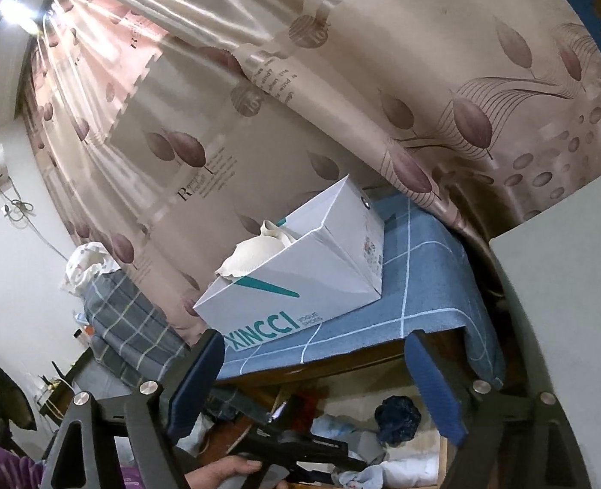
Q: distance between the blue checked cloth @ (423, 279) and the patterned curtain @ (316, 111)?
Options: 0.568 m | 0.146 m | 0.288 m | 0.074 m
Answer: 0.288 m
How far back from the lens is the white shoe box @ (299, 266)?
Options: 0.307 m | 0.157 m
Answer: 0.307 m
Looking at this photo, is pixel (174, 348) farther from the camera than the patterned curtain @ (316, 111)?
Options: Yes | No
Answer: Yes
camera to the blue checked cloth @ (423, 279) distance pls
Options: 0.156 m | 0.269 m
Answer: 0.269 m
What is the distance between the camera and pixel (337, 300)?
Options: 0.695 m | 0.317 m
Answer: 0.317 m
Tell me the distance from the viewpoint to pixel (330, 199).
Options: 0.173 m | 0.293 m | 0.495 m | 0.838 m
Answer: 0.495 m
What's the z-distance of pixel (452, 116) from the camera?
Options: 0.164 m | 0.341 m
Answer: 0.341 m
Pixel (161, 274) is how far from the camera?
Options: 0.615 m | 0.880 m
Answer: 0.880 m
